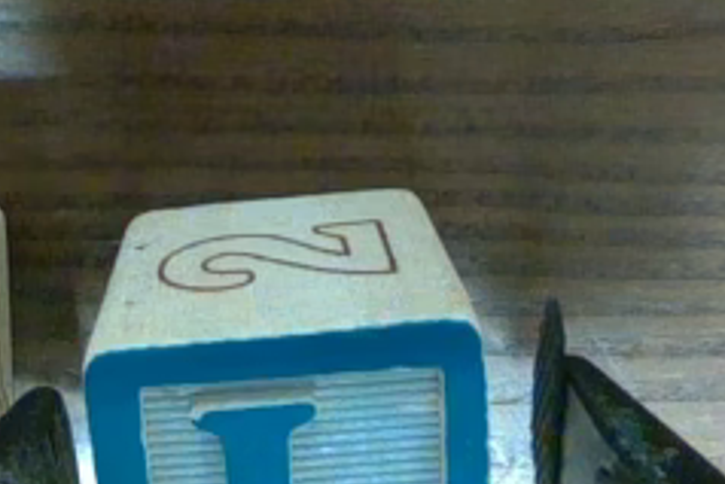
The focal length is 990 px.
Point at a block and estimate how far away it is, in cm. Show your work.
Position in the image: (281, 366)
Edges: (93, 431), (486, 418)
Size in the image = sqrt((486 - 93)^2 + (431 - 418)^2) = 393 px
Real size: about 2.9 cm
Depth = focal length * real size / size in the image = 990 * 2.9 / 393 = 7.3 cm
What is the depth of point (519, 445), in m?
0.108
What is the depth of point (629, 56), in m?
0.099
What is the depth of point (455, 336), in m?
0.074
